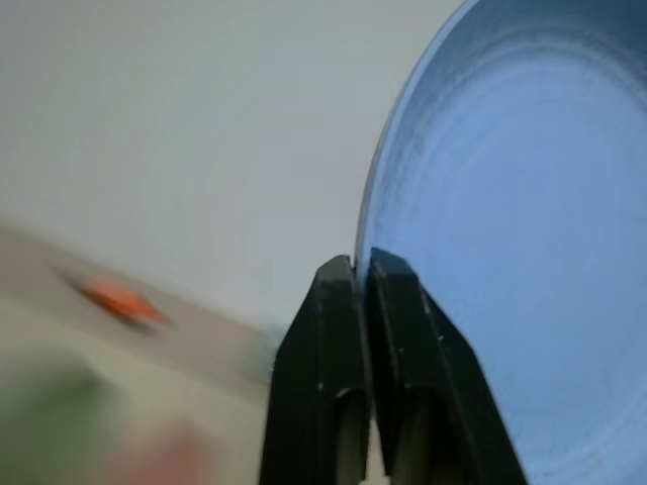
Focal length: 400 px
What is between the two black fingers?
The rim of the blue dish
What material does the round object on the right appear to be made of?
Probably smooth plastic
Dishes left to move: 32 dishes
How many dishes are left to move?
There are 32 dishes left to move.
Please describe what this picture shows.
A black gripper holds a round blue dish by its edge, with a pale surface and blurry orange, green and reddish shapes in the background.
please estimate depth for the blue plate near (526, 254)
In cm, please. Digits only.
13.0
